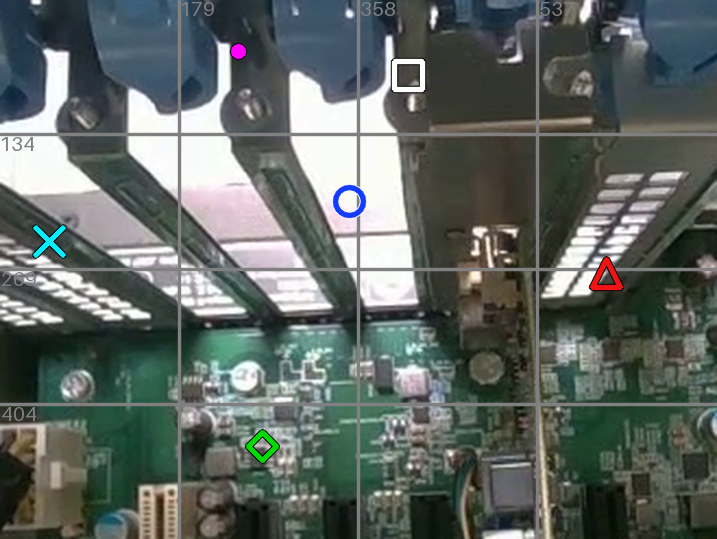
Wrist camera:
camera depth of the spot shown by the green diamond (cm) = 20.7
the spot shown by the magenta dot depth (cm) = 10.9
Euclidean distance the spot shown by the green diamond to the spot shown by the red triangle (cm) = 9.1
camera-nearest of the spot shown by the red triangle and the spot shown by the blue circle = spot shown by the blue circle
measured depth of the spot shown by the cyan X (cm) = 14.7
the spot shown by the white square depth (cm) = 10.7
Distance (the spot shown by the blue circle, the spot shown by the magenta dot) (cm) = 3.2
